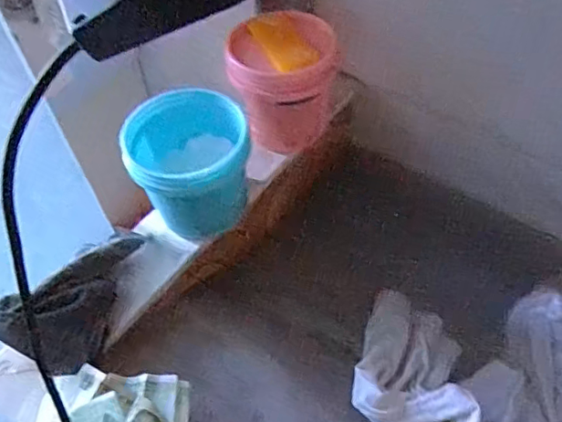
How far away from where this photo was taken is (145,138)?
21.67 inches

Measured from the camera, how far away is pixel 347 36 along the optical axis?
69.3cm

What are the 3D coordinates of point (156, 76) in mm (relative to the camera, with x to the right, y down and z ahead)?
(-259, -280, 1096)

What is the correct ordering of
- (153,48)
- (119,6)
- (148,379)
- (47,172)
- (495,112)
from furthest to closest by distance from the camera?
1. (153,48)
2. (495,112)
3. (47,172)
4. (148,379)
5. (119,6)

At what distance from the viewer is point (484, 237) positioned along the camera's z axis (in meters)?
0.681

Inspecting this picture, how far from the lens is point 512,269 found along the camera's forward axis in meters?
0.663

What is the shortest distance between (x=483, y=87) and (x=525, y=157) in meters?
0.101

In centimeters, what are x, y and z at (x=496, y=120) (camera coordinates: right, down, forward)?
(27.0, -11.4, 66.5)

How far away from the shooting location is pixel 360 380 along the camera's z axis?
21.56 inches

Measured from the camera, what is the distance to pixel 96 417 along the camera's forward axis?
1.382ft

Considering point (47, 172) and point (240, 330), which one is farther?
point (240, 330)

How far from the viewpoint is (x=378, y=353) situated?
0.595 m

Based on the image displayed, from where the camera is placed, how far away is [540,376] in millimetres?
593

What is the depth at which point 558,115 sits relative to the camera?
62.7 centimetres

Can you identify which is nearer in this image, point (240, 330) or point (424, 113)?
point (240, 330)

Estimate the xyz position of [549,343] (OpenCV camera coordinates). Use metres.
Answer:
(0.308, 0.152, 0.613)

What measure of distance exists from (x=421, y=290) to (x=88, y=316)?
402 millimetres

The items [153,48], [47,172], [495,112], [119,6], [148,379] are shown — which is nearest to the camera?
[119,6]

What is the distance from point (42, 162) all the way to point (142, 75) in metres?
0.616

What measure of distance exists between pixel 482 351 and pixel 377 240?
0.187 meters

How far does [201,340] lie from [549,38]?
0.521 metres

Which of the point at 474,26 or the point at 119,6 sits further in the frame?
the point at 474,26

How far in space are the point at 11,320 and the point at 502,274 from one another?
55.4 cm
